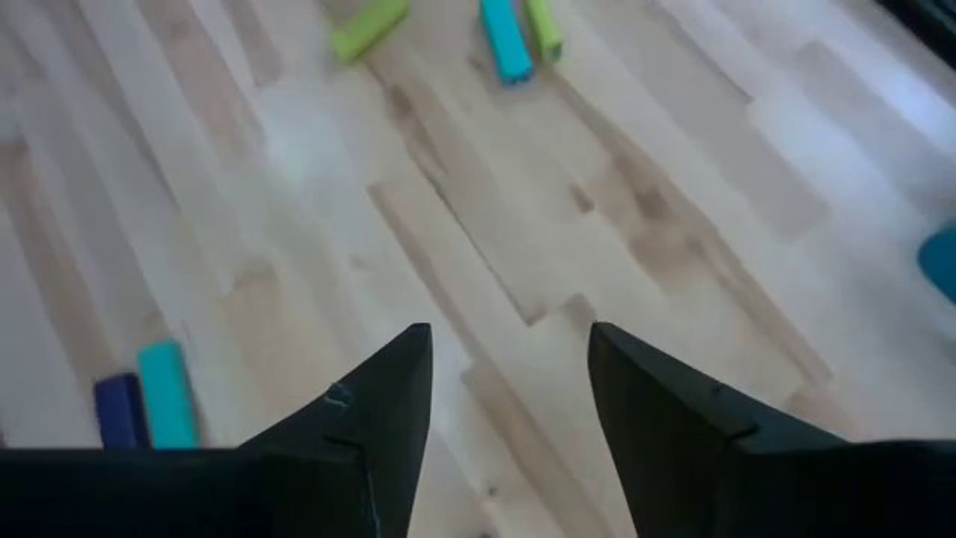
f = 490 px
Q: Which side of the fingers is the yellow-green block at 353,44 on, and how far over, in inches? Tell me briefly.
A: About 4.3 inches to the left, I think.
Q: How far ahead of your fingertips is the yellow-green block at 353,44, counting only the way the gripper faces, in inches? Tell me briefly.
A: 13.0 inches ahead.
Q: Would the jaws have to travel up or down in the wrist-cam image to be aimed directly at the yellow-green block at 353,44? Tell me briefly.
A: Direction: up.
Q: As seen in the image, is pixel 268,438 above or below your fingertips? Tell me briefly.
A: Pixel 268,438 appears below the fingertips in the image.
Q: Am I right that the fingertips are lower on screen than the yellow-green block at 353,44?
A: Yes.
